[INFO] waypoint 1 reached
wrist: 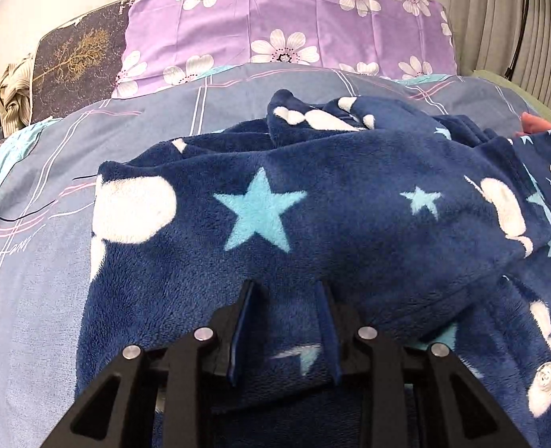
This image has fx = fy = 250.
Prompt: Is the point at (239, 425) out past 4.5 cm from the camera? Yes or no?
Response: Yes.

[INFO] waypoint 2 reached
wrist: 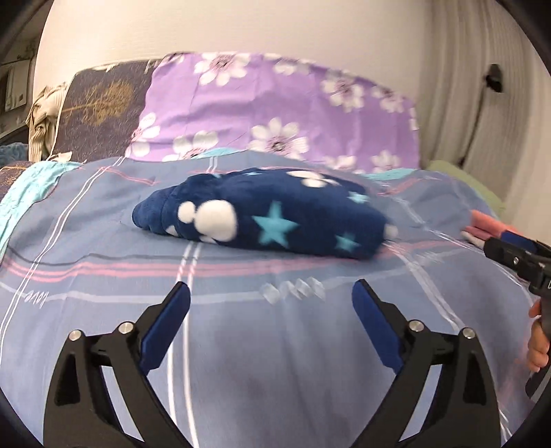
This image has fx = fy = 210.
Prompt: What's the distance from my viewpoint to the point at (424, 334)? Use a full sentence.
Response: In this image, the depth of the point at (424, 334) is roughly 6.0 cm.

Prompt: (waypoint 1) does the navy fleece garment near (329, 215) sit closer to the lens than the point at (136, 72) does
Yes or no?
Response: Yes.

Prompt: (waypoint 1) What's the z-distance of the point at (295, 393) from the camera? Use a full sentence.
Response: Relative to the camera, the point at (295, 393) sits at a depth of 8.2 cm.

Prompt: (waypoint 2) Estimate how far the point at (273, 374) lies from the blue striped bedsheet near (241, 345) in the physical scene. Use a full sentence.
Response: As the crow flies, the blue striped bedsheet near (241, 345) to the point at (273, 374) is 3.7 cm.

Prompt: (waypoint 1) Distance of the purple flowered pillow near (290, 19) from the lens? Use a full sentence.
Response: In camera coordinates, the purple flowered pillow near (290, 19) has a depth of 65.7 cm.

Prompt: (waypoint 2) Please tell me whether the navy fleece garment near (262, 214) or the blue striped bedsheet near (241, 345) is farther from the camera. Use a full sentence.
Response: From the camera's viewpoint, the farther of the navy fleece garment near (262, 214) and the blue striped bedsheet near (241, 345) is the navy fleece garment.

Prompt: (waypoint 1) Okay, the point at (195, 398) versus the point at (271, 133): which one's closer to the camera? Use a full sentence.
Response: Of the two, the point at (195, 398) and the point at (271, 133), the one nearest the camera is the point at (195, 398).

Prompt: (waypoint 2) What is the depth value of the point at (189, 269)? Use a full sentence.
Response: The point at (189, 269) appears at a camera distance of 22.7 cm.

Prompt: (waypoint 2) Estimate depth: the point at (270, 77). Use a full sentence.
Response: Measured from the camera, the point at (270, 77) is 76.7 cm away.

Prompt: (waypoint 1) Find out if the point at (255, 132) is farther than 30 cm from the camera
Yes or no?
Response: No.

